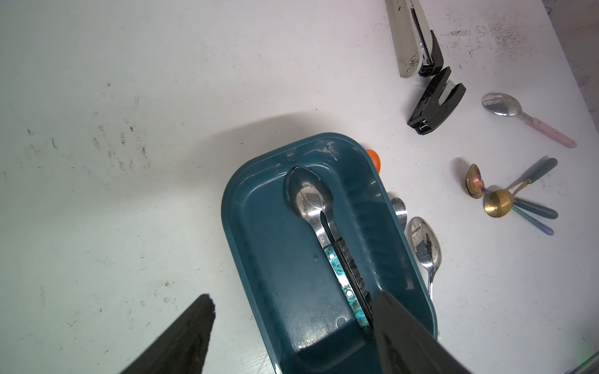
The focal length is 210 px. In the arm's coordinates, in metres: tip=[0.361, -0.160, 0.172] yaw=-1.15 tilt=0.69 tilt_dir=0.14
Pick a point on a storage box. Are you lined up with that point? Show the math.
Storage box: pixel (275, 259)
Going straight down, the gripper lands at: (266, 256)
Offset right in the image ≈ 0.010 m
Offset up in the image ≈ -0.003 m
Image right, in the arm's axes = (cos(yaw), sin(yaw)) = (cos(-1.15), sin(-1.15)) = (0.408, -0.913)
Image up, in the arm's axes = (-sin(yaw), cos(yaw)) = (0.913, 0.408)
Move = offset right × image right + offset up × image up = 0.010 × (0.408, -0.913) + (-0.003) × (0.913, 0.408) = (0.001, -0.010) m
New position = tip + move = (0.361, -0.160) + (0.001, -0.010) = (0.362, -0.170) m
Length of the move = √(0.001² + (-0.010)²) = 0.010 m
Lined up (within 0.02 m)? 0.010 < 0.02, so yes
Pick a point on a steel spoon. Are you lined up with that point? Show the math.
Steel spoon: pixel (308, 197)
Going straight down, the gripper lands at: (266, 256)
Offset right in the image ≈ 0.046 m
Offset up in the image ≈ 0.066 m
Image right, in the arm's axes = (cos(yaw), sin(yaw)) = (cos(-1.15), sin(-1.15)) = (0.408, -0.913)
Image up, in the arm's axes = (-sin(yaw), cos(yaw)) = (0.913, 0.408)
Move = offset right × image right + offset up × image up = 0.046 × (0.408, -0.913) + 0.066 × (0.913, 0.408) = (0.079, -0.015) m
New position = tip + move = (0.361, -0.160) + (0.079, -0.015) = (0.440, -0.175) m
Length of the move = √(0.079² + (-0.015)²) = 0.080 m
Lined up (within 0.02 m)? 0.080 ≥ 0.02, so no
